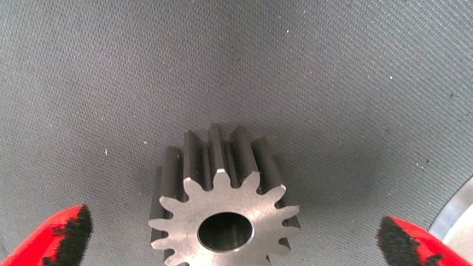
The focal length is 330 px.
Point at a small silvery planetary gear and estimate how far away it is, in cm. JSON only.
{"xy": [238, 226], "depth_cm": 9.4}
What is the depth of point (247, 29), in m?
0.09
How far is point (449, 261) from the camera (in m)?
0.07
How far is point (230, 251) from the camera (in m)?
0.09
